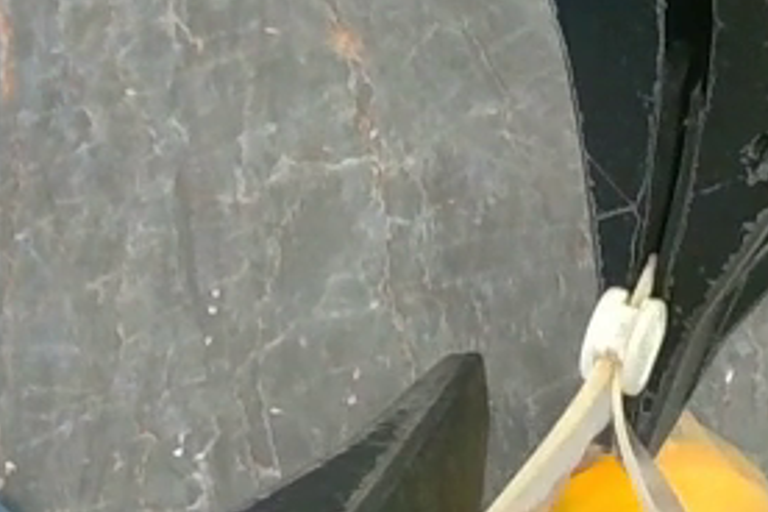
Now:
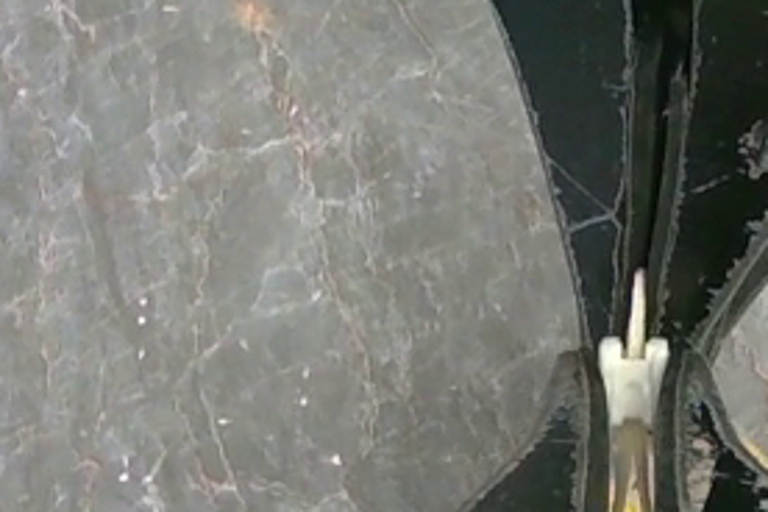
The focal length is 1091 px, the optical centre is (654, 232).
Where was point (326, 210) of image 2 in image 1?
[393, 226]
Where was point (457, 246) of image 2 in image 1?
[509, 272]
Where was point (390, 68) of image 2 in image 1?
[466, 104]
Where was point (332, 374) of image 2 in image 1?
[380, 378]
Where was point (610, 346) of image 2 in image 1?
moved
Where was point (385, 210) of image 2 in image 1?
[446, 232]
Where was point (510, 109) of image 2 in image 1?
[571, 153]
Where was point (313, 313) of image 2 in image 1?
[368, 320]
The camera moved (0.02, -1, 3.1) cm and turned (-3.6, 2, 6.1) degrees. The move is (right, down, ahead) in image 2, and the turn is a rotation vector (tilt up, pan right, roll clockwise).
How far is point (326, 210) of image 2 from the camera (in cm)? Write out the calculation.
In image 1: (393, 226)
Lens distortion: small
Corrected for the turn = (393, 226) rotated by (3.6, -2, -6.1) degrees = (349, 187)
Parallax in x = 349 - 326 = 23 px
Pixels from centre = 349 - 654 = -305 px
Depth = (focal length * move right - pixels from centre * move ahead) / parallax = (1091 * 0.02 - (-305) * 3.1) / 23 = (21.82 - (-945.5)) / 23 = 967.32 / 23 = 42.1 cm
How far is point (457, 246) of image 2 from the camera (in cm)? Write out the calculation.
In image 1: (509, 272)
Lens distortion: small
Corrected for the turn = (509, 272) rotated by (3.6, -2, -6.1) degrees = (472, 221)
Parallax in y = 221 - 246 = -25 px
Pixels from centre = 221 - 232 = -11 px
Depth = (focal length * move down - pixels from centre * move ahead) / parallax = (1091 * (-1) - (-11) * 3.1) / (-25) = (-1091 - (-34.1)) / (-25) = -1056.9 / (-25) = 42.3 cm
